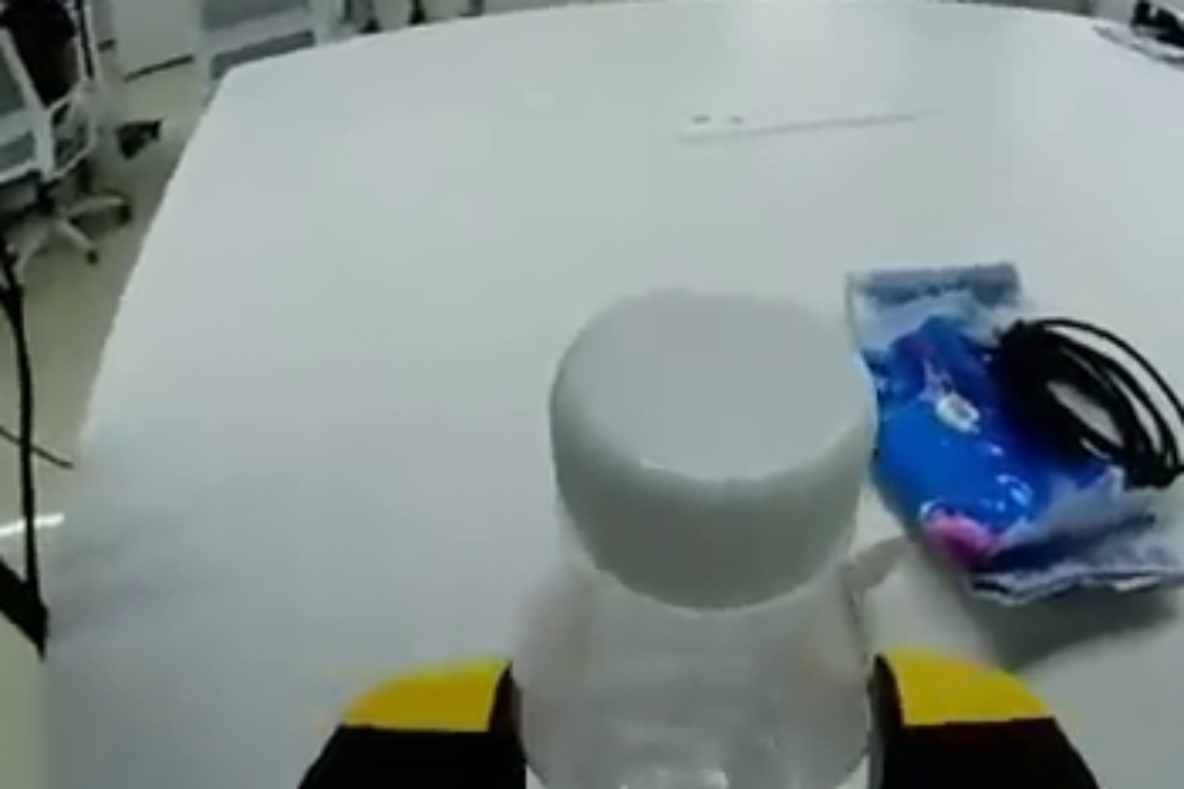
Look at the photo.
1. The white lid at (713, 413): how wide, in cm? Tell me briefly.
The white lid at (713, 413) measures 3.0 cm across.
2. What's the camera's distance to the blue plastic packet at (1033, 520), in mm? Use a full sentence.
The camera is separated from the blue plastic packet at (1033, 520) by 235 mm.
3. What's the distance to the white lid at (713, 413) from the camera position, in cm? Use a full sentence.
Measured from the camera, the white lid at (713, 413) is 6.5 cm away.
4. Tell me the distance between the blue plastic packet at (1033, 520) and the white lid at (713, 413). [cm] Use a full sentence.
The Euclidean distance from the blue plastic packet at (1033, 520) to the white lid at (713, 413) measures 21.7 cm.
